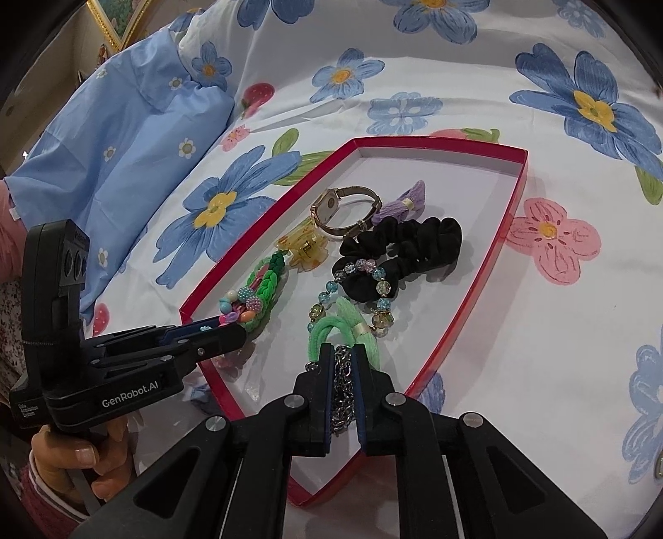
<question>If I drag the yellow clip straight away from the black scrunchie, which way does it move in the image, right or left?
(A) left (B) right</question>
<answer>A</answer>
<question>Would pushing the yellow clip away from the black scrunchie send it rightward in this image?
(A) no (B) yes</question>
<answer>A</answer>
